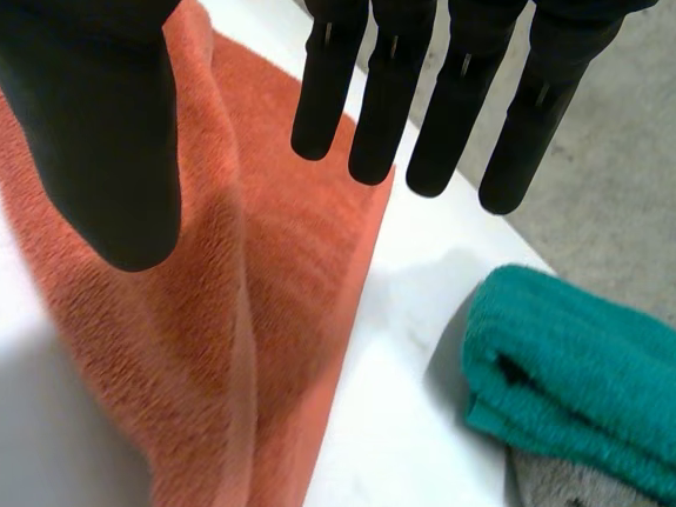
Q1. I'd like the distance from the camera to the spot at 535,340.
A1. approximately 231 millimeters

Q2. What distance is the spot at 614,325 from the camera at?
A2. approximately 333 millimeters

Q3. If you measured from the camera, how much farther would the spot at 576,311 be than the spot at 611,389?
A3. approximately 115 millimeters

